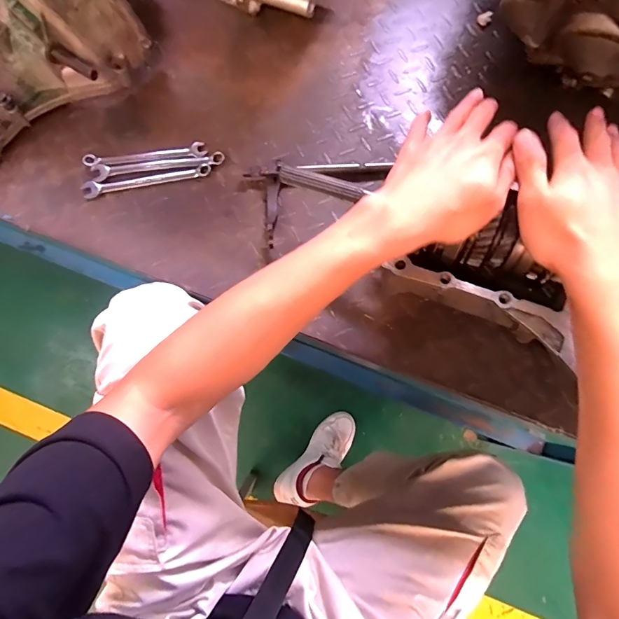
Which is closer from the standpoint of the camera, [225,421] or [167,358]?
[167,358]

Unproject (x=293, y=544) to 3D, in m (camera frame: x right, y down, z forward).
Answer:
(-0.022, 0.310, 0.514)

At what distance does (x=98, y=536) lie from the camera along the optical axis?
253 millimetres

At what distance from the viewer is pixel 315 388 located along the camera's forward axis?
1.178m

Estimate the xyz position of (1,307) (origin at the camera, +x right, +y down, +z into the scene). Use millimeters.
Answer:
(-1055, -6, 1335)

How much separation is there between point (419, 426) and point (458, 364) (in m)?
0.731

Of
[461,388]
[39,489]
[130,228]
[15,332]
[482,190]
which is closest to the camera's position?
[39,489]

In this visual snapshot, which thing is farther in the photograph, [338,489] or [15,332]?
[15,332]

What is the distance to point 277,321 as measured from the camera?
1.030 ft

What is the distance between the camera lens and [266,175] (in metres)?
0.498

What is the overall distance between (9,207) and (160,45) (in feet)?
1.021

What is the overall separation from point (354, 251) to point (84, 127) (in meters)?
0.449

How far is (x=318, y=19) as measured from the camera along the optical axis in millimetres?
569

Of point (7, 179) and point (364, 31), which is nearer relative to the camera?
point (7, 179)

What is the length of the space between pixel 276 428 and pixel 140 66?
0.926 meters

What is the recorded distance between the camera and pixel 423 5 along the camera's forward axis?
1.896 ft

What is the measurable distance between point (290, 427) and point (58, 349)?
92.5 cm

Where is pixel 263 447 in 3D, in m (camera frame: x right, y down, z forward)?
(-0.130, 0.393, 1.107)

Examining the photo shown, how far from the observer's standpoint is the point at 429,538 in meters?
0.586

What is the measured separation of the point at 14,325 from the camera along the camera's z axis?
1.358 metres

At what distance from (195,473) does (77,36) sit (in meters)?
0.536

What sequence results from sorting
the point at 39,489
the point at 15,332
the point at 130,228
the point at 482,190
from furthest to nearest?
1. the point at 15,332
2. the point at 130,228
3. the point at 482,190
4. the point at 39,489

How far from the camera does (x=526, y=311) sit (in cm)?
34.5
